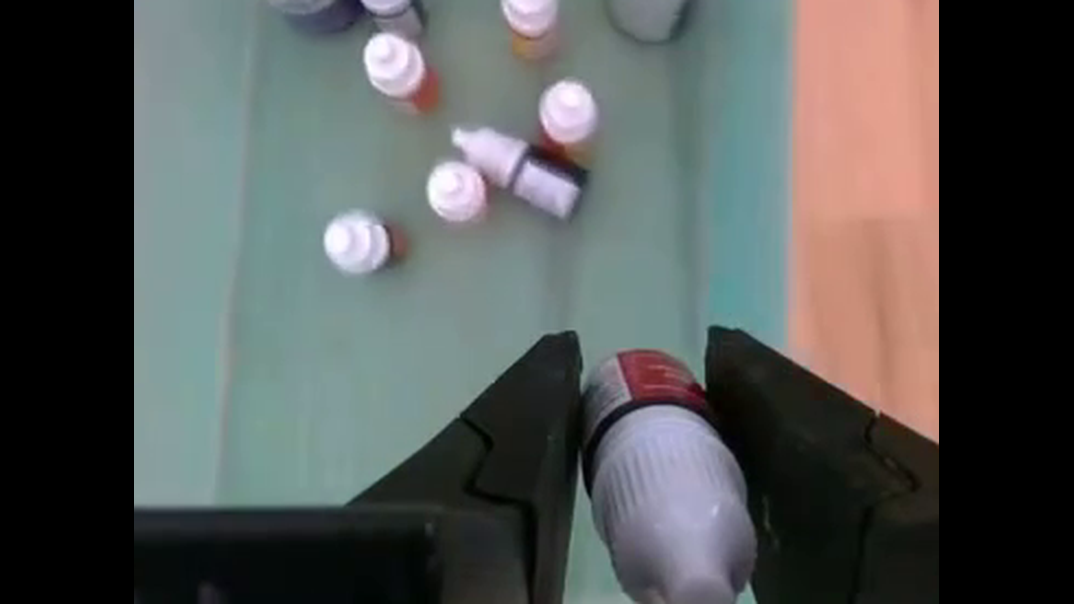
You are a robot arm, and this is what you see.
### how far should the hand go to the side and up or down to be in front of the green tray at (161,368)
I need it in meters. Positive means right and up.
(-0.155, -0.077)

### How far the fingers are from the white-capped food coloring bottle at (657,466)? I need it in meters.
0.030

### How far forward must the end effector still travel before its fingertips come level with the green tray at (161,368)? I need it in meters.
0.119

